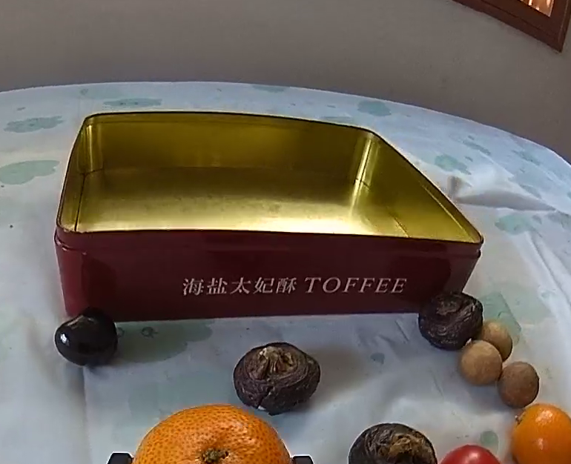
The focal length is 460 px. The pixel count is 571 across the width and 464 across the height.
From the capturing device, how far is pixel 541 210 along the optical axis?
487 millimetres

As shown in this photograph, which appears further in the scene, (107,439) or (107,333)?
(107,333)

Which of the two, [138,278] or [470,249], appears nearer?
[138,278]

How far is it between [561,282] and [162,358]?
33.2 cm

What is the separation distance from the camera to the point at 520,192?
50.8 cm

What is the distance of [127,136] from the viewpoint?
334mm

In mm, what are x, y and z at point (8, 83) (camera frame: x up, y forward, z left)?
(266, 608, 417)

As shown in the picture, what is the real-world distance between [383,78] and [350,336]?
2.267 feet

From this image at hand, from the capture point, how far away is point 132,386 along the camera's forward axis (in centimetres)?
17.7

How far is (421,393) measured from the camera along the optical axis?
0.685 ft

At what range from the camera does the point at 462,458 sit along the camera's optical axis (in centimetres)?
15.4

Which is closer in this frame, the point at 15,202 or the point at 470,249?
the point at 470,249

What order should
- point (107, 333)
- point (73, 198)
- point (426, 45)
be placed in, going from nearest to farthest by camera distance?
1. point (107, 333)
2. point (73, 198)
3. point (426, 45)

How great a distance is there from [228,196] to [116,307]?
152 millimetres

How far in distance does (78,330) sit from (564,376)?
283mm

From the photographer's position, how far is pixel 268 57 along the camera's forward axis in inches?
28.89

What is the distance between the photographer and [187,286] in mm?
210

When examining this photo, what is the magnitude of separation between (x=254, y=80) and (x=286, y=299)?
1.959ft

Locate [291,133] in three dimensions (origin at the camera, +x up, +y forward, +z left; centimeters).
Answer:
(8.2, 37.6, -0.6)

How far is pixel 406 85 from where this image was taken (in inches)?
32.73

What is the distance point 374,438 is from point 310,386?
0.037 m

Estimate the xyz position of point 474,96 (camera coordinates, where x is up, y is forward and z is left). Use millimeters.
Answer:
(303, 884, -400)

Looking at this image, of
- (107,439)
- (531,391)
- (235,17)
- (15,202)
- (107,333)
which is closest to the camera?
(107,439)
